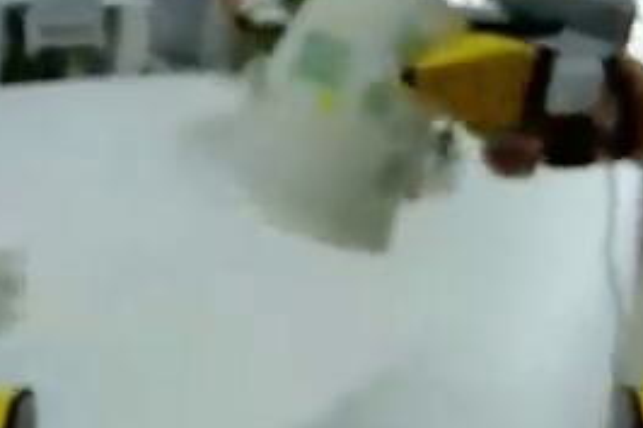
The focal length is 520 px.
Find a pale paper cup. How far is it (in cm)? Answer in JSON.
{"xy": [332, 129], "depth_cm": 15.3}
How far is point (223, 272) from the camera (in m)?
0.553
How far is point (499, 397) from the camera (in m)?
0.440
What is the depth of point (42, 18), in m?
2.480
